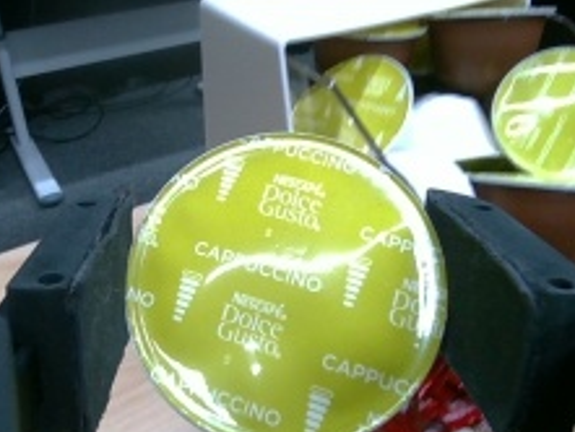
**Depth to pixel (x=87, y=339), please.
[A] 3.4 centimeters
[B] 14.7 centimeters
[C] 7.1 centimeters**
[C] 7.1 centimeters

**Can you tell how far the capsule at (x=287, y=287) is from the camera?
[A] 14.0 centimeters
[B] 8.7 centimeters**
[B] 8.7 centimeters

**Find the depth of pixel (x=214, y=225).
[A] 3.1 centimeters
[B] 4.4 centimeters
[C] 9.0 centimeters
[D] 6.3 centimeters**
[C] 9.0 centimeters

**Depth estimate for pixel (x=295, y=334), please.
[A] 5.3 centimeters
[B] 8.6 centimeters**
[B] 8.6 centimeters

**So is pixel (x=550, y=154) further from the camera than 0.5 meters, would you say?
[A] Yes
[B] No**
[B] No

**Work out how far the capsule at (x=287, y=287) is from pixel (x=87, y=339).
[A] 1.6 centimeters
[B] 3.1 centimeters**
[B] 3.1 centimeters

